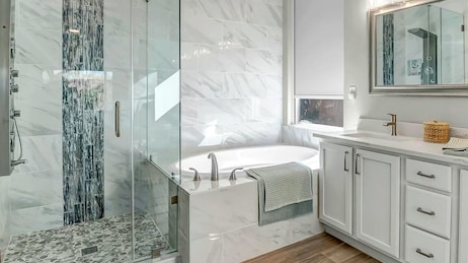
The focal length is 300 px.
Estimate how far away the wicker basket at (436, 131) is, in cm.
212.5
